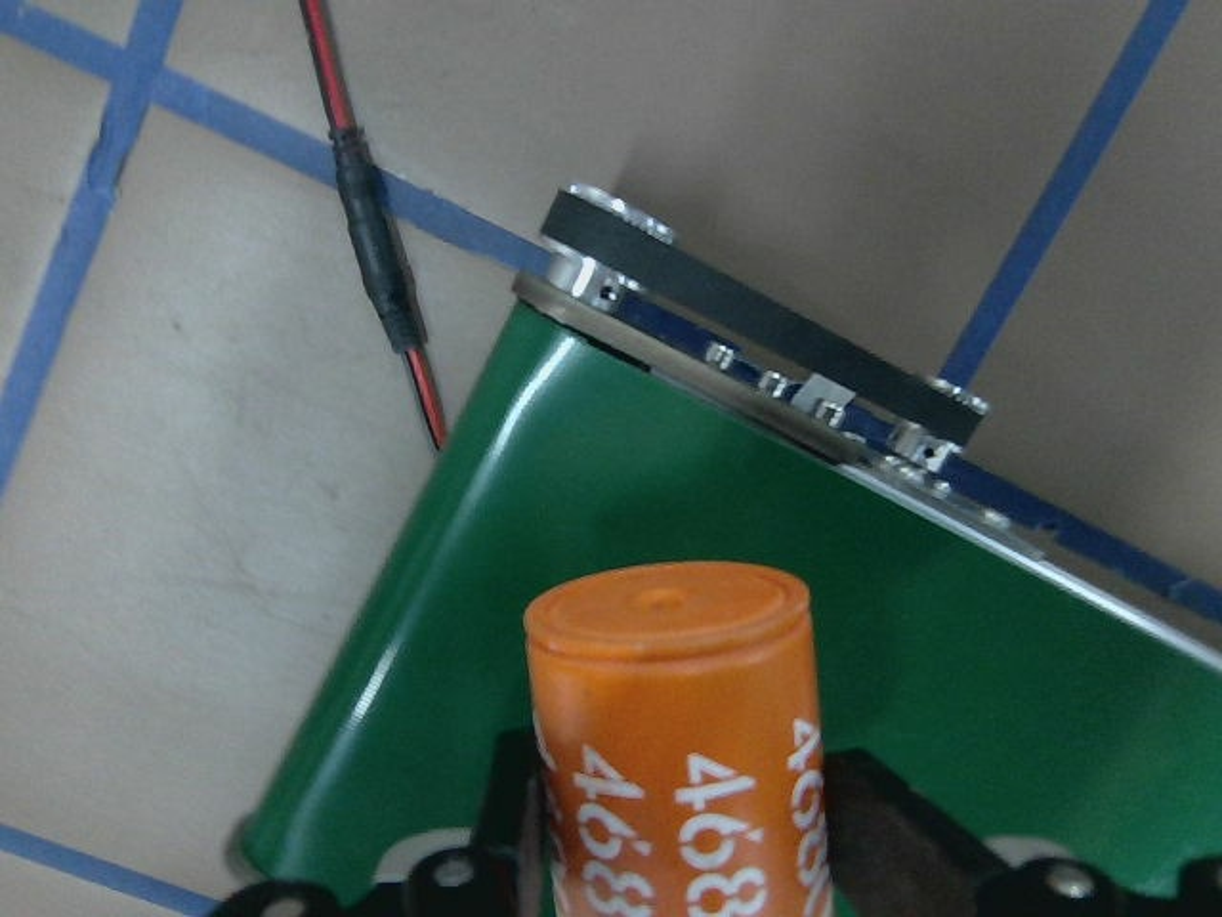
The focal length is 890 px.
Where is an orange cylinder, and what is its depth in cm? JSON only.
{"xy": [673, 669], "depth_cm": 12.0}
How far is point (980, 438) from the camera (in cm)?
27.1
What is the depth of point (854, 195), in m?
0.249
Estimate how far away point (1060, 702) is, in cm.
21.3
